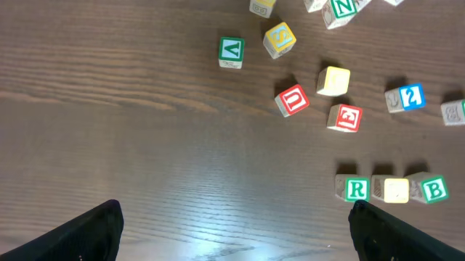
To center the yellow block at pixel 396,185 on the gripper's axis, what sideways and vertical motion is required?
right by 8.0 inches, then down by 4.7 inches
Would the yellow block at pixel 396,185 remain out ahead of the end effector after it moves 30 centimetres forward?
no
